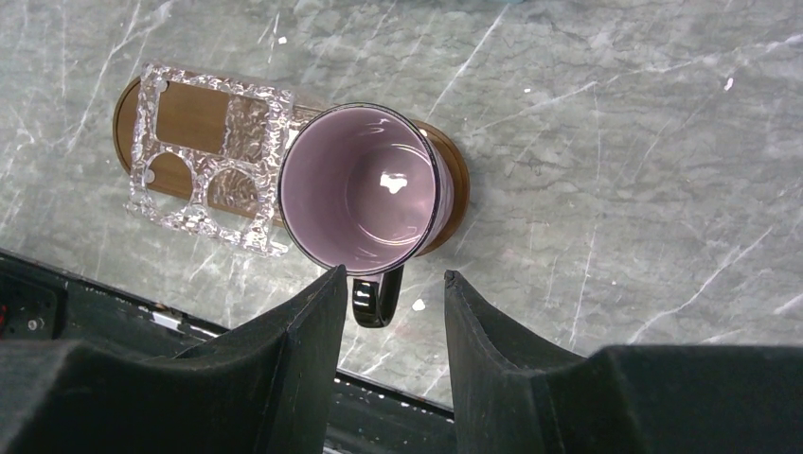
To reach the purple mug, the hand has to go left.
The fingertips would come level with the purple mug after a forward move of 13cm.
